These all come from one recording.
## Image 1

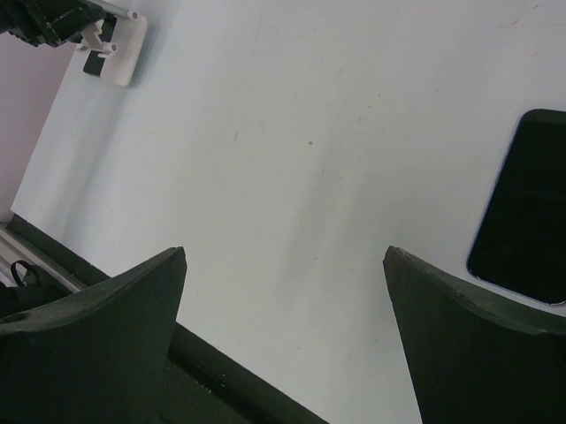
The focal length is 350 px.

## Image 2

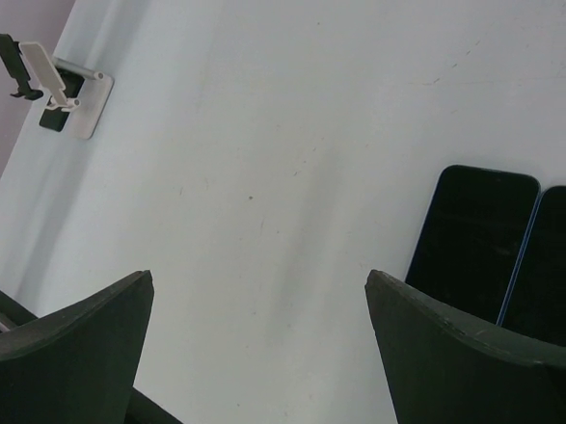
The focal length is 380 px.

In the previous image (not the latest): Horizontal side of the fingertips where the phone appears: right
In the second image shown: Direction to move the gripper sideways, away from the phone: left.
